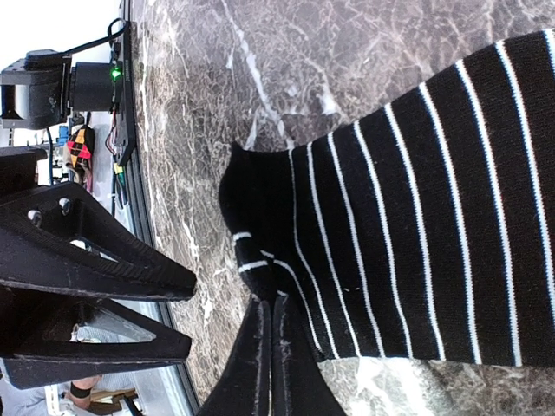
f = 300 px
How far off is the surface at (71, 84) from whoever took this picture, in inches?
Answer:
Approximately 10.4 inches.
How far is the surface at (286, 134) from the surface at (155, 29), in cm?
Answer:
Roughly 21.6 centimeters.
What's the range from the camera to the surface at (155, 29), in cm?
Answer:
Its depth is about 23.3 centimeters.
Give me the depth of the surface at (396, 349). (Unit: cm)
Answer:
Estimated at 8.2 centimeters.
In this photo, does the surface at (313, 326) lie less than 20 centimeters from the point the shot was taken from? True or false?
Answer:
True
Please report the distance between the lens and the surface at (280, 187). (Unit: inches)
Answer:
Roughly 4.4 inches from the viewpoint.
